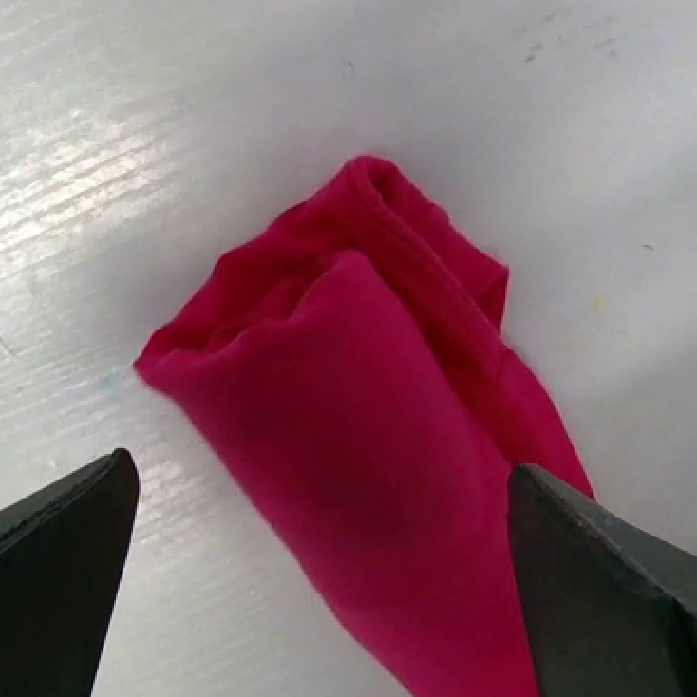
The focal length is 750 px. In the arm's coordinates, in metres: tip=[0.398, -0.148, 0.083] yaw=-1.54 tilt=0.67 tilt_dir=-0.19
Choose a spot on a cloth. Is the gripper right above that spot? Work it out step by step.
Cloth: at (340, 363)
Where the gripper would land: (305, 440)
Gap right in the picture ≈ 0.008 m
Gap up in the picture ≈ 0.019 m
Picture right, in the arm's axes = (cos(yaw), sin(yaw)) = (cos(-1.54), sin(-1.54)) = (0.031, -1.000)
Picture up, in the arm's axes = (-sin(yaw), cos(yaw)) = (1.000, 0.031)
Move = gap right × picture right + gap up × picture up = 0.008 × (0.031, -1.000) + 0.019 × (1.000, 0.031) = (0.019, -0.007) m
Target = tip + move = (0.398, -0.148) + (0.019, -0.007) = (0.417, -0.155) m
Length of the move = √(0.019² + (-0.007)²) = 0.02025 m
Lined up (within 0.02 m)? 0.02025 ≥ 0.02, so no
